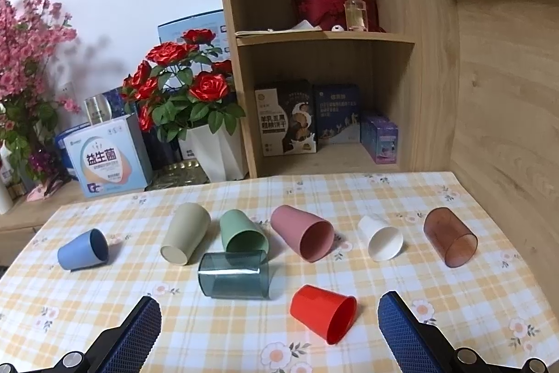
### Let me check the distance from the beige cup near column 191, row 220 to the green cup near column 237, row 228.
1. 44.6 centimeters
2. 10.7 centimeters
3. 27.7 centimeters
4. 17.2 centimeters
2

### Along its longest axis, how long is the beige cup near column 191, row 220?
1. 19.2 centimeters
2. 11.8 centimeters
2

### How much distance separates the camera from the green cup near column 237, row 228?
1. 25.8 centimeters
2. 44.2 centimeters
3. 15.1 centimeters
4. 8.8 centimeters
2

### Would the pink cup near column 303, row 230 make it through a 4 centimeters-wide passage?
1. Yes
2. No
2

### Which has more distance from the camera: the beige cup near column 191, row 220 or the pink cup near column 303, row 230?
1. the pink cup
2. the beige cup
2

